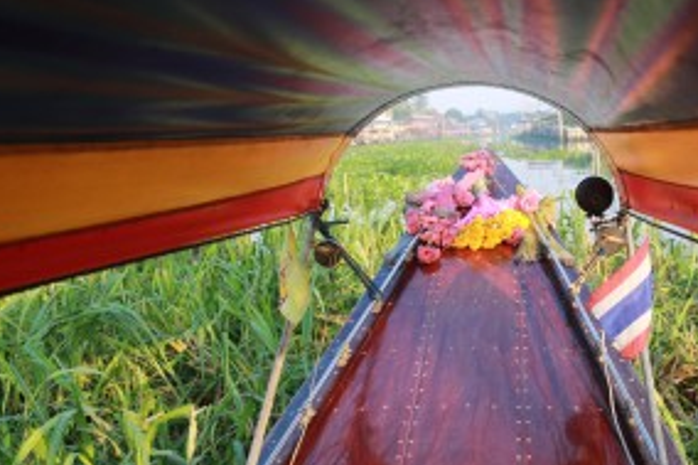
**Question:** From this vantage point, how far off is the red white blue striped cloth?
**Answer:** 1.8 metres

